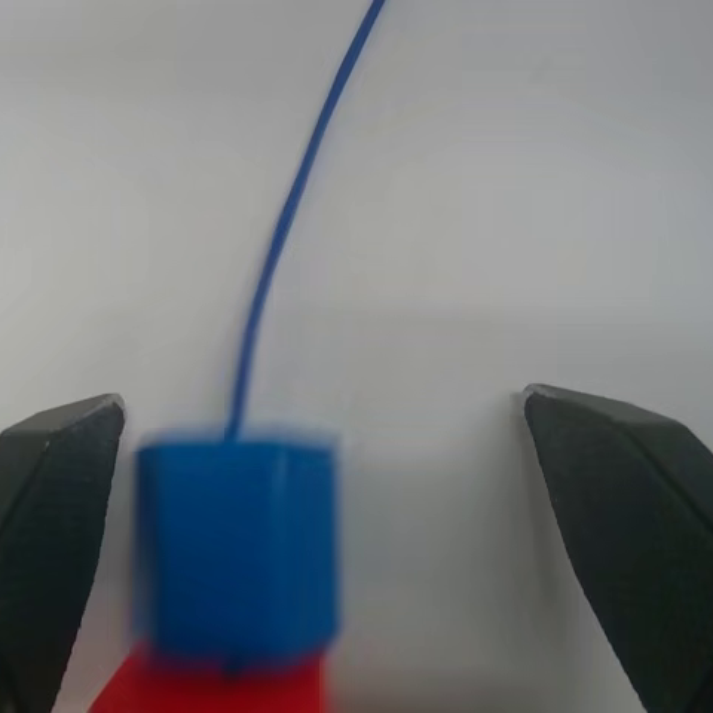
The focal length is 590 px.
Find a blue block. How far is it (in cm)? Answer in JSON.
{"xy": [236, 516], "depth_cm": 8.0}
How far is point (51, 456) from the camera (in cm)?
7.0
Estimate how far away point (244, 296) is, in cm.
10.6
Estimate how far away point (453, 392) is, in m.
0.101
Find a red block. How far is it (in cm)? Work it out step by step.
Pixel: (141, 687)
Opposite edges: (109, 682), (321, 682)
Size in the image = 321 − 109 = 212 px
Physical size ≈ 3.0 cm
Depth = focal length × physical size / size in the image = 590 × 3.0 / 212 = 8.3 cm
